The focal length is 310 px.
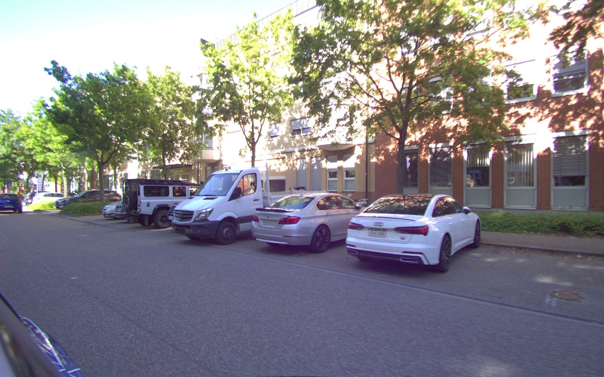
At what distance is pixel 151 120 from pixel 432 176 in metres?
18.1

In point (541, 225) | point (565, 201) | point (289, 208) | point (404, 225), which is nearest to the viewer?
point (404, 225)

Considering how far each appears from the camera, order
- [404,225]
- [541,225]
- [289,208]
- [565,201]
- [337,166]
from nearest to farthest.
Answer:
[404,225] < [289,208] < [541,225] < [565,201] < [337,166]

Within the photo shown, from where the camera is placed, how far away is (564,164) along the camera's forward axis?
13532 millimetres

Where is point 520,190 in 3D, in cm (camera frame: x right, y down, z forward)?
(1038, 14, 1458)

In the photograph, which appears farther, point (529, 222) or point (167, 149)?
point (167, 149)

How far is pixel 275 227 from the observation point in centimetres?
764

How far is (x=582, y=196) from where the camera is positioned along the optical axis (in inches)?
519

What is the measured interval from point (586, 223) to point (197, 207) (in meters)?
11.4

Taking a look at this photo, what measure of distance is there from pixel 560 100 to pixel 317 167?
13.4 metres

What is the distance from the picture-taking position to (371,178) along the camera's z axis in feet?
63.6

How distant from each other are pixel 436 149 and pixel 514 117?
3685 mm

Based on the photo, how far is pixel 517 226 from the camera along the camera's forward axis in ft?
33.4

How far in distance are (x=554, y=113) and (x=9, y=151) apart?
2106 inches

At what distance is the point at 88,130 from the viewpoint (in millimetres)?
21378

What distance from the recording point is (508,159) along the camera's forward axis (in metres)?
14.9

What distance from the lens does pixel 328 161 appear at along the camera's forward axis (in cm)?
2164

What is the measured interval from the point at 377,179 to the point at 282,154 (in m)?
8.36

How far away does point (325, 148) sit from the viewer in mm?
20490

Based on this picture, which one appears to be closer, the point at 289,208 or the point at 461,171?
the point at 289,208

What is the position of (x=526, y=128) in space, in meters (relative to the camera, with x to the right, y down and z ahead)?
(10.41, -2.63, 14.27)

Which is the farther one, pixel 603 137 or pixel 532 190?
pixel 532 190

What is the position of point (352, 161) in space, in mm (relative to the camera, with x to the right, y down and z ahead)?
(3601, -1632, 20417)
